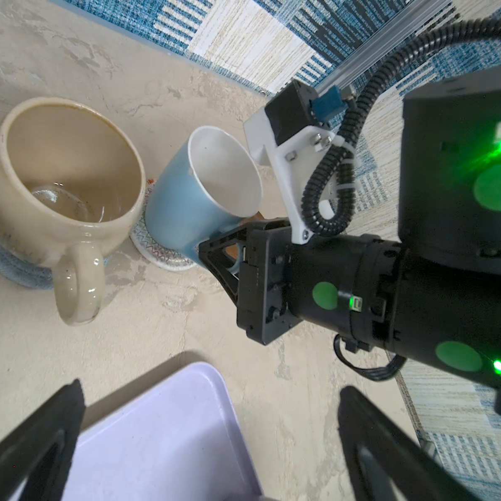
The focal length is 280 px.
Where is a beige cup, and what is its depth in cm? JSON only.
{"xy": [59, 171], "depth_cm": 22.5}
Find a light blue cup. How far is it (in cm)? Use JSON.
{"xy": [201, 195], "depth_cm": 21.3}
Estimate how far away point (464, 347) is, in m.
0.118
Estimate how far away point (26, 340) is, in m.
0.205
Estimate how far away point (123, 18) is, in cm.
40.7
